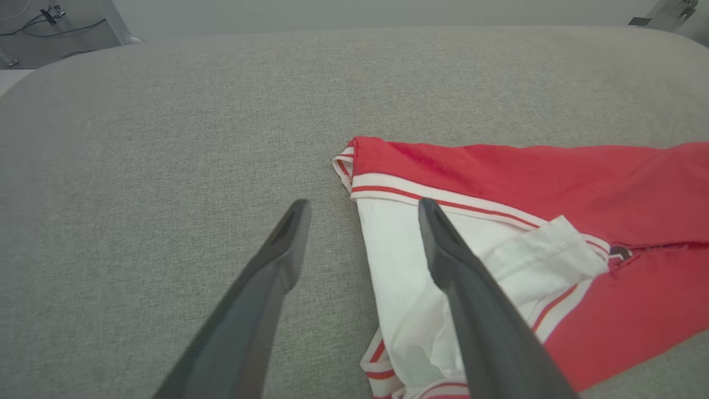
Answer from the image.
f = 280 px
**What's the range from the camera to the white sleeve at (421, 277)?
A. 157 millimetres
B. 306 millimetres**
A

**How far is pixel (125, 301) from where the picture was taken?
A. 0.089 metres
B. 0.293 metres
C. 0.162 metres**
C

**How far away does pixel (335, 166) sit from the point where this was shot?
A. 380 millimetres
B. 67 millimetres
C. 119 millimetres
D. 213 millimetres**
D

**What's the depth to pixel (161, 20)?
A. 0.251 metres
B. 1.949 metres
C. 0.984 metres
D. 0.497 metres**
D

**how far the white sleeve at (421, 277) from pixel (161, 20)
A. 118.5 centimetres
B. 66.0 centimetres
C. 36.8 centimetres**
B

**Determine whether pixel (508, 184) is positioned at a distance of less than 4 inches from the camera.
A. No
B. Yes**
A

